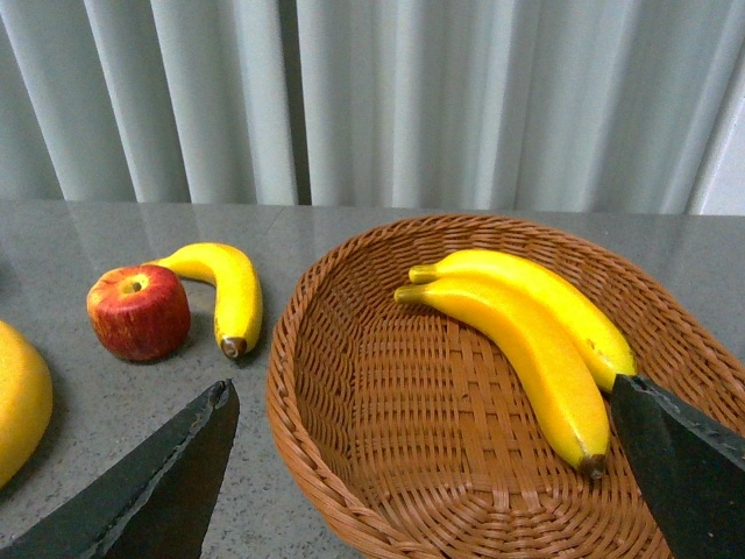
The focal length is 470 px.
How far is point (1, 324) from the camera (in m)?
0.34
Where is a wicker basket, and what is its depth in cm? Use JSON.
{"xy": [404, 427], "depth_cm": 28.5}
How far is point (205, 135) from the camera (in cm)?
62.5
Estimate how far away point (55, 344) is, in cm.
37.8
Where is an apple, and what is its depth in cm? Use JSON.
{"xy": [137, 305], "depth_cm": 33.2}
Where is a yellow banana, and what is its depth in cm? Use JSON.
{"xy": [603, 348], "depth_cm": 30.0}
